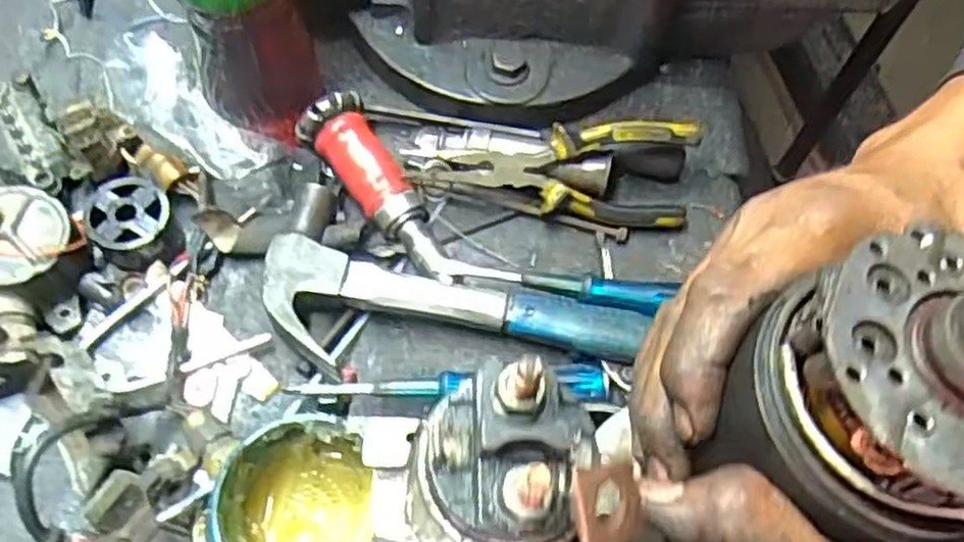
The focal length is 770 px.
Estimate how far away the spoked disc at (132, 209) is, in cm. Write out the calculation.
Endpoints: (82, 214), (172, 214)
Real size ~ 5.9 cm
Apparent size = 172 - 82 = 90 px
Distance = focal length * real size / apparent size = 770 * 5.9 / 90 = 50.5 cm
